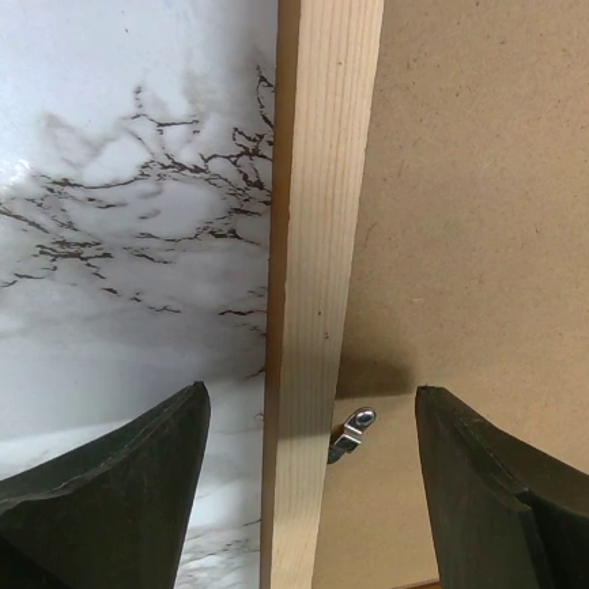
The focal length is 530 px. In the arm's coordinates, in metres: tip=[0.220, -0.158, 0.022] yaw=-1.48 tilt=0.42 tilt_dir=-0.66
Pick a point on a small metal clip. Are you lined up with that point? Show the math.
Small metal clip: pixel (344, 441)
Going straight down, the gripper lands at: (315, 400)
Offset right in the image ≈ 0.011 m
Offset up in the image ≈ -0.024 m
Image right, in the arm's axes = (cos(yaw), sin(yaw)) = (cos(-1.48), sin(-1.48)) = (0.091, -0.996)
Image up, in the arm's axes = (-sin(yaw), cos(yaw)) = (0.996, 0.091)
Move = offset right × image right + offset up × image up = 0.011 × (0.091, -0.996) + (-0.024) × (0.996, 0.091) = (-0.023, -0.013) m
Goal = tip + move = (0.220, -0.158) + (-0.023, -0.013) = (0.197, -0.171) m
Length of the move = √((-0.023)² + (-0.013)²) = 0.026 m
Lined up (within 0.02 m)? 0.026 ≥ 0.02, so no
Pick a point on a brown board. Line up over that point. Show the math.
Brown board: pixel (562, 257)
Going straight down, the gripper lands at: (315, 400)
Offset right in the image ≈ 0.079 m
Offset up in the image ≈ 0.029 m
Image right, in the arm's axes = (cos(yaw), sin(yaw)) = (cos(-1.48), sin(-1.48)) = (0.091, -0.996)
Image up, in the arm's axes = (-sin(yaw), cos(yaw)) = (0.996, 0.091)
Move = offset right × image right + offset up × image up = 0.079 × (0.091, -0.996) + 0.029 × (0.996, 0.091) = (0.036, -0.076) m
Goal = tip + move = (0.220, -0.158) + (0.036, -0.076) = (0.256, -0.234) m
Length of the move = √(0.036² + (-0.076)²) = 0.084 m
Lined up to begin with (within 0.02 m)? 0.084 ≥ 0.02, so no
